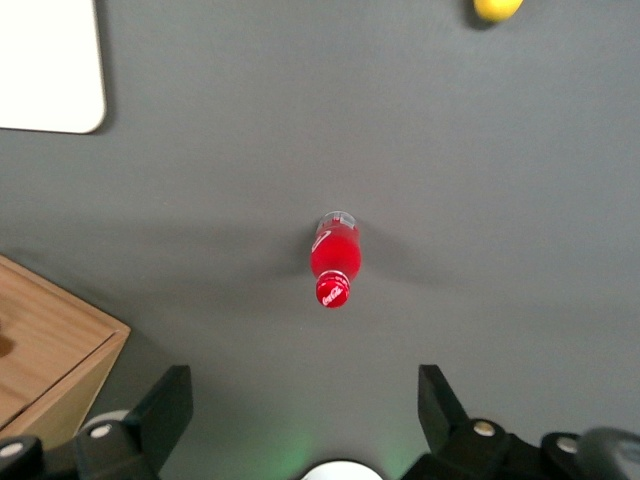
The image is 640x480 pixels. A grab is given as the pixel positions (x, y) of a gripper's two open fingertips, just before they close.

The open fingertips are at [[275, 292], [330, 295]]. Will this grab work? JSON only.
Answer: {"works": false, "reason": "finger_hits_object"}

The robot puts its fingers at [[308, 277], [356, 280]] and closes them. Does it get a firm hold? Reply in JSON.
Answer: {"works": true}

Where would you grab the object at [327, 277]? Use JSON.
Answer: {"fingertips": [[304, 277], [360, 280]]}

